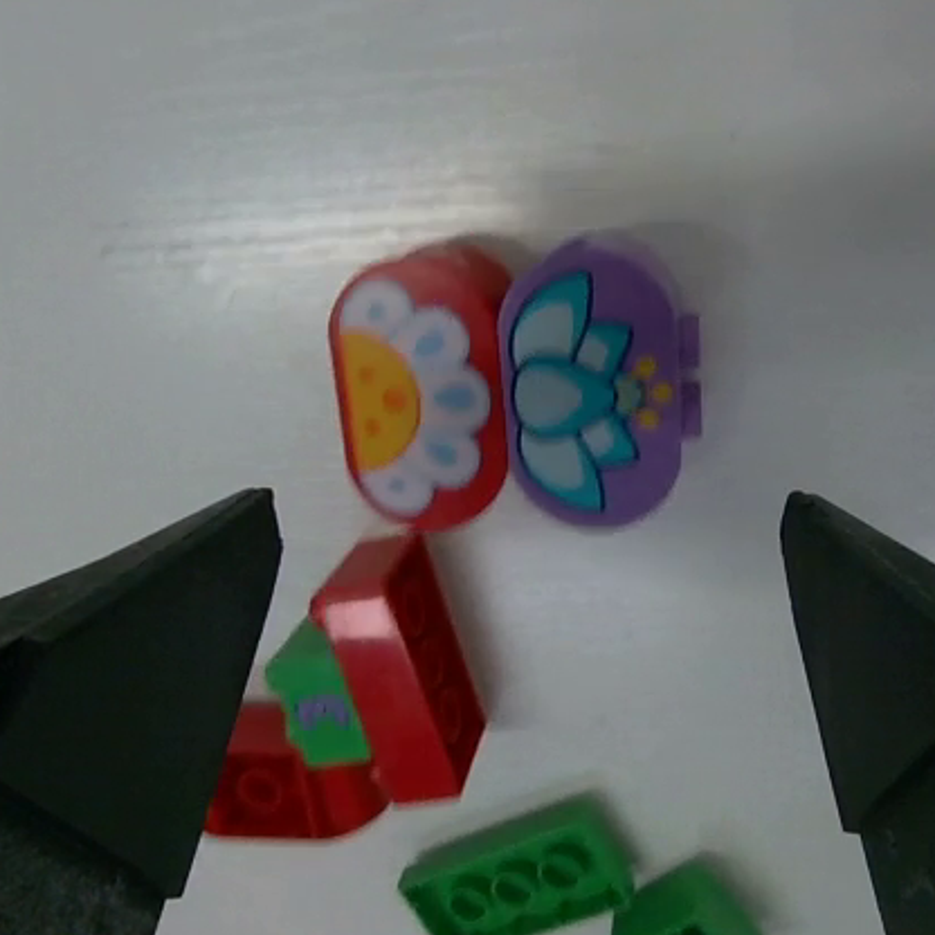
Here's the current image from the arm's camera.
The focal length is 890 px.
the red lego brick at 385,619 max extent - 6.8 centimeters
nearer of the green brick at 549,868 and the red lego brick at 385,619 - the red lego brick
